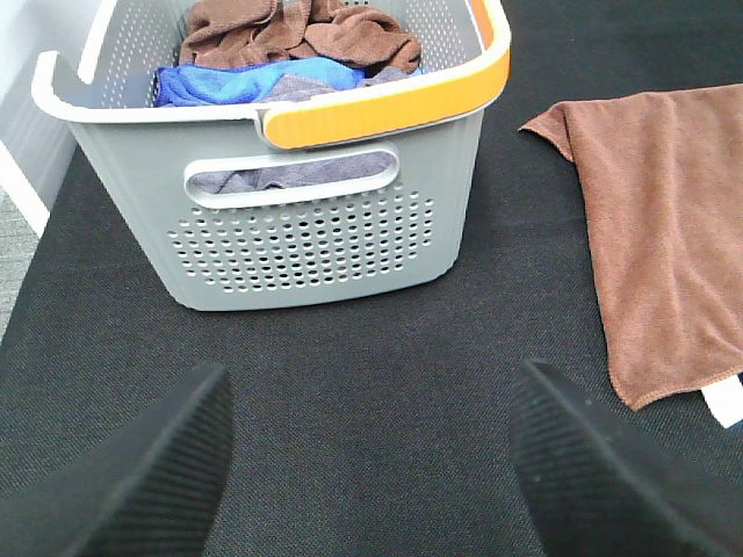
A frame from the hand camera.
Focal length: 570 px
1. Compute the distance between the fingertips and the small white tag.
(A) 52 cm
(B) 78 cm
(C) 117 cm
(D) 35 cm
D
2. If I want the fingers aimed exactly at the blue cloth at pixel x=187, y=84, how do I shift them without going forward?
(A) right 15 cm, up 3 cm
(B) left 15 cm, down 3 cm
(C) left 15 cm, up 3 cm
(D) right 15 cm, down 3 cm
C
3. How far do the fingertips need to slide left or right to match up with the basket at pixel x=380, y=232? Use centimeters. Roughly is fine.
Right 1 cm.
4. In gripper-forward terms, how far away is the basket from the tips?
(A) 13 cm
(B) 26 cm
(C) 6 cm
B
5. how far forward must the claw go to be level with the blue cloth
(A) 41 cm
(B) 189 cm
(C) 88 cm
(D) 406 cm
A
